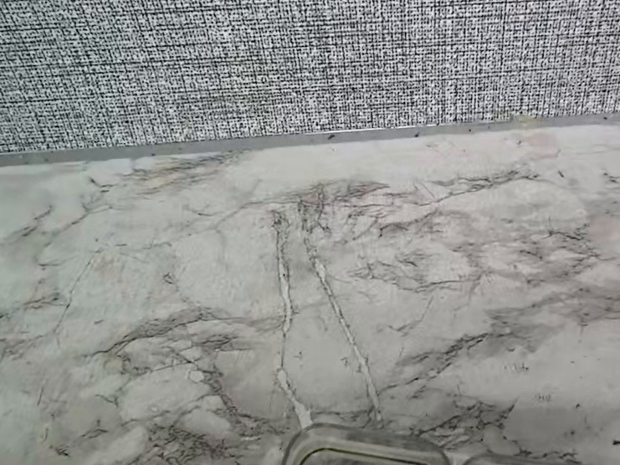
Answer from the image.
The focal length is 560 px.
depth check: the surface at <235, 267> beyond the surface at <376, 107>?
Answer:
nope
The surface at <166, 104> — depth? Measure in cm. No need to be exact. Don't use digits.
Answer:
fifty-nine centimetres
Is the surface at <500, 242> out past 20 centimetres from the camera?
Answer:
yep
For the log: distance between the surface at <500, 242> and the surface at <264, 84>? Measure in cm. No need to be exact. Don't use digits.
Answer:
twenty-eight centimetres
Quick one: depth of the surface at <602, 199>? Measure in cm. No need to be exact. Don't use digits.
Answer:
forty-six centimetres
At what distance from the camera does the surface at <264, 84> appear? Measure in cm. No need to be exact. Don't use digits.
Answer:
fifty-seven centimetres
